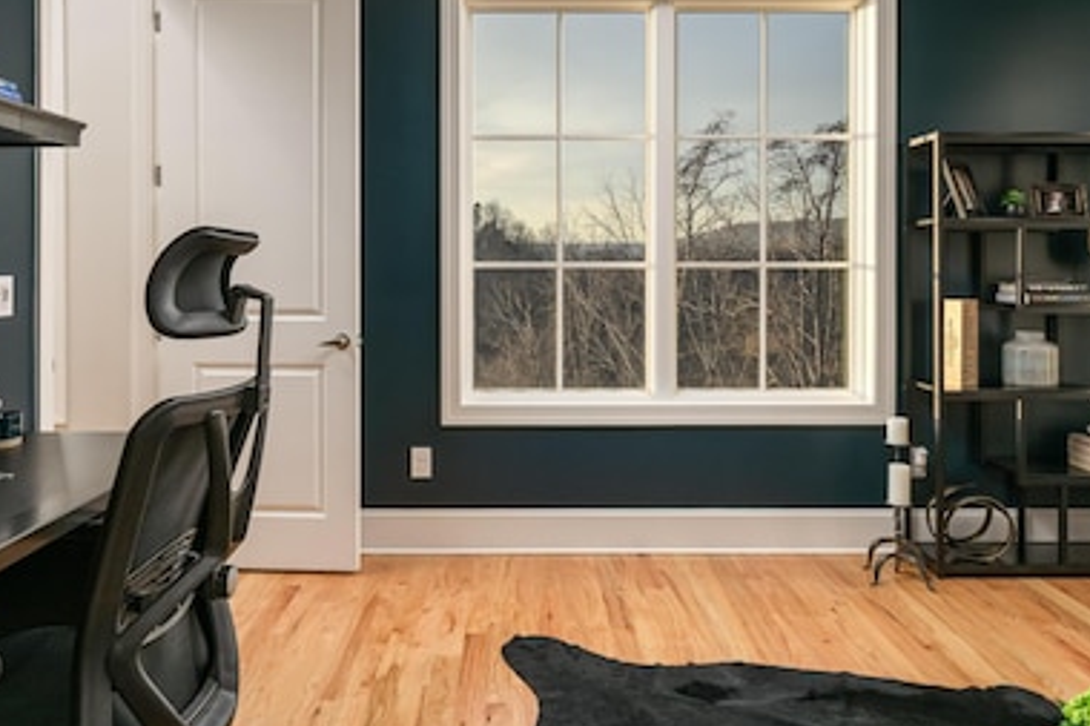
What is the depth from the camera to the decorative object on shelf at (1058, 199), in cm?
379.7
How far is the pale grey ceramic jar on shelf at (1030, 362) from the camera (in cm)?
379.5
